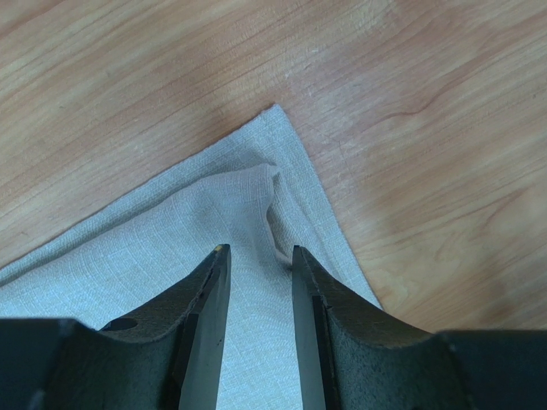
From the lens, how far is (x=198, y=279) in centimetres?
10.3

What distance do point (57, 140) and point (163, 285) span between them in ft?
0.258

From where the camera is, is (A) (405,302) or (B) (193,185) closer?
(B) (193,185)

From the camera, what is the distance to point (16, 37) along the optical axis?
0.139 metres

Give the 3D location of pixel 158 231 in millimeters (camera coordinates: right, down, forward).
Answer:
(-52, 12, 164)

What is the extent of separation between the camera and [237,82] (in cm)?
15.2

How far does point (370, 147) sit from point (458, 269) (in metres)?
0.082

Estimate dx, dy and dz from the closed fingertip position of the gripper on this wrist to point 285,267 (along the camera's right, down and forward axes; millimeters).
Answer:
(10, 10, 28)

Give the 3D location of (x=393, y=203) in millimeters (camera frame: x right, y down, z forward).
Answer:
(56, -1, 175)

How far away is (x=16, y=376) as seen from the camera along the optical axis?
0.029m

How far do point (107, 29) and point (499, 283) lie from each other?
0.220 m

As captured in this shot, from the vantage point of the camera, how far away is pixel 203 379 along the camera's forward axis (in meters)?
0.077

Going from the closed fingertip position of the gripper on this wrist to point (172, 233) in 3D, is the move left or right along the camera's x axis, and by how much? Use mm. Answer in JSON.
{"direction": "left", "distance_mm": 41}

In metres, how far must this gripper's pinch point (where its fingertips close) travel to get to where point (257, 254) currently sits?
0.024

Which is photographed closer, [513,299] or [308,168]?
[308,168]

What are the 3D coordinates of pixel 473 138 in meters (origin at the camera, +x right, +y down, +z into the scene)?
(0.091, -0.030, 0.169)

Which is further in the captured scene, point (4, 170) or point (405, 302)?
point (405, 302)

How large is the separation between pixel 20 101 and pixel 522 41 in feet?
0.688

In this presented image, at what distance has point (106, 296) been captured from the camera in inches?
6.81

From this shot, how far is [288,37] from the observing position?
149 mm

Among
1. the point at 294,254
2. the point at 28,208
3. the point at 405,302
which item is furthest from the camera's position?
the point at 405,302

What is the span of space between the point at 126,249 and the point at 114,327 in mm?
104

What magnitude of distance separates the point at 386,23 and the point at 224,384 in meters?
0.191

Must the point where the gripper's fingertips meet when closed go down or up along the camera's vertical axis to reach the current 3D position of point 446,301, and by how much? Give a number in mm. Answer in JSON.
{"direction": "down", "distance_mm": 30}

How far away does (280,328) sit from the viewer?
0.190 metres

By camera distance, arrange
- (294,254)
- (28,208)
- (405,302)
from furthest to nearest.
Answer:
(405,302) → (28,208) → (294,254)

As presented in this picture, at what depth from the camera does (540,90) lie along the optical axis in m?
0.165
